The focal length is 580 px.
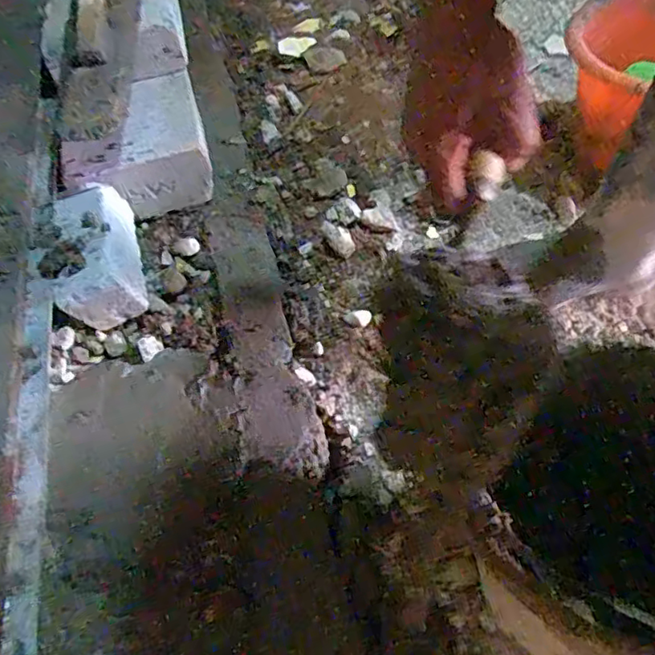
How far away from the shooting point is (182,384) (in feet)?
2.25

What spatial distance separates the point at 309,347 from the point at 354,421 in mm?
115

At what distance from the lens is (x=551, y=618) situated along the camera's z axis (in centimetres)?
52.5

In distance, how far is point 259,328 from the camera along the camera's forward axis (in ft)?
2.39

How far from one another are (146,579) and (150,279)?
0.39 m

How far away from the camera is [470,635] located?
1.742ft

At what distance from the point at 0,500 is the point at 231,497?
22.1cm

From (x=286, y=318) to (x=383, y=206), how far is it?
231 mm

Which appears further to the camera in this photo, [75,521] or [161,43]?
[161,43]

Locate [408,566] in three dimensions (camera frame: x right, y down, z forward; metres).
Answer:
(0.079, 0.235, 0.567)

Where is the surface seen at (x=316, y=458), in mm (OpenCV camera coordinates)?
(-12, 148, 650)

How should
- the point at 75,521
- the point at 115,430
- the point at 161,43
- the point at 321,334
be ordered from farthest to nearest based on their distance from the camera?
the point at 161,43 → the point at 321,334 → the point at 115,430 → the point at 75,521

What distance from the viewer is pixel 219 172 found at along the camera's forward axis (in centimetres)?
85.8

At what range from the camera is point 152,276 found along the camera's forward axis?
0.79 meters

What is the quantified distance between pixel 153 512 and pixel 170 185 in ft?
1.43

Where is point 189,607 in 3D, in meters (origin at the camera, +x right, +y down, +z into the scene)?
(-0.134, 0.270, 0.557)

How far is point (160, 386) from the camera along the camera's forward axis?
26.81 inches

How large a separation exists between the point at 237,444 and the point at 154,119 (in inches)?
18.31

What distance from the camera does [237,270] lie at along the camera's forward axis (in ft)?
2.54

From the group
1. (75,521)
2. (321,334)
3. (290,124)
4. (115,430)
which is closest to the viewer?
(75,521)

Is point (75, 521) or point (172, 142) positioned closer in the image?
point (75, 521)

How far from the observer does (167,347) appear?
2.309 ft

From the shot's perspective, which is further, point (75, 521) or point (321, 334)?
point (321, 334)
